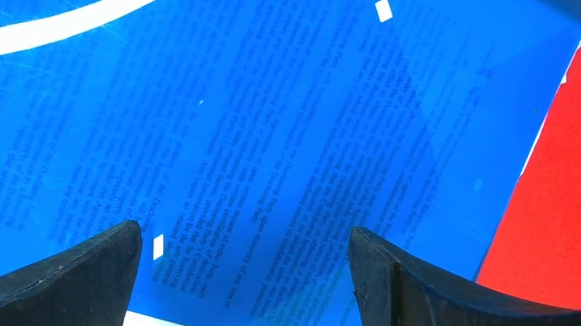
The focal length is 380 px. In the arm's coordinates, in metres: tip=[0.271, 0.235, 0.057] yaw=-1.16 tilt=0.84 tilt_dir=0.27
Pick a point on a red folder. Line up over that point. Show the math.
Red folder: at (577, 180)
Spot straight below the gripper: (238, 224)
Offset right in the picture ≈ 0.175 m
Offset up in the picture ≈ 0.019 m
Picture right, in the arm's axes = (cos(yaw), sin(yaw)) = (cos(-1.16), sin(-1.16)) = (0.399, -0.917)
Picture up, in the arm's axes = (-sin(yaw), cos(yaw)) = (0.917, 0.399)
Move = offset right * picture right + offset up * picture up = 0.175 * (0.399, -0.917) + 0.019 * (0.917, 0.399) = (0.087, -0.153) m
Goal = tip + move = (0.271, 0.235) + (0.087, -0.153) = (0.358, 0.082) m
Distance to move = sqrt(0.087^2 + (-0.153)^2) = 0.176 m
Lined up to begin with (within 0.02 m)? 0.176 >= 0.02, so no
